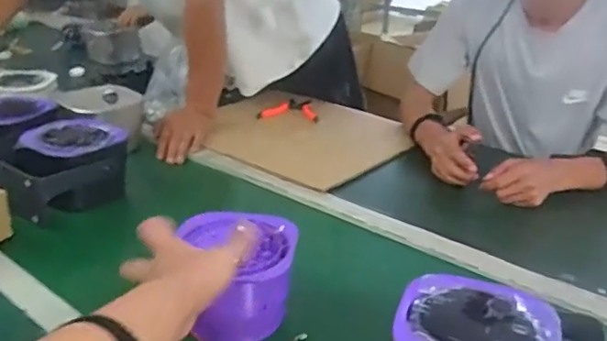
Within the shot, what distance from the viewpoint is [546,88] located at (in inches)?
45.04

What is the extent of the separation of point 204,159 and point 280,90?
1.261 ft

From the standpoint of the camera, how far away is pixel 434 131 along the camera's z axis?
107.7 centimetres

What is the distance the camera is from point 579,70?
1.104 m

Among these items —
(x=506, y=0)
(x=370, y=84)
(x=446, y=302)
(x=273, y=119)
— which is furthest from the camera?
(x=370, y=84)

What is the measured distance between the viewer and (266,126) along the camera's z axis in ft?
4.011

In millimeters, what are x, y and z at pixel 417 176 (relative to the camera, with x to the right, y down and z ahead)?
(206, 11, 1043)

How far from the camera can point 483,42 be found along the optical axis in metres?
1.176

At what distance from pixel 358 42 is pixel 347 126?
139.8 centimetres

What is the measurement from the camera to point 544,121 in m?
1.167

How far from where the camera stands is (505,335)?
502 mm

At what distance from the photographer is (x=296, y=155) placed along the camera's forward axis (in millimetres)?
1097

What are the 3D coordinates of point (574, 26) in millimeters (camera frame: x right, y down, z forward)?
(509, -271, 1085)

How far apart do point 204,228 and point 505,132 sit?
79.3cm

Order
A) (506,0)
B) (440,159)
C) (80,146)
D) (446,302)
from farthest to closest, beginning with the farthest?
(506,0)
(440,159)
(80,146)
(446,302)

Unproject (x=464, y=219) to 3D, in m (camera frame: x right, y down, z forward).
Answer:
(0.275, 0.084, 0.987)

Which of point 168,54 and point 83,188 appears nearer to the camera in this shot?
point 83,188

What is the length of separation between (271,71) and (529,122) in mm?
566

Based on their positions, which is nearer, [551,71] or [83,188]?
[83,188]

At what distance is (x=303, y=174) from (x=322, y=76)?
447 mm

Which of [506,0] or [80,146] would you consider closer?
[80,146]

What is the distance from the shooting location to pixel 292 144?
1.146 m

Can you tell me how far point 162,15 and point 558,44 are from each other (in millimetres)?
805
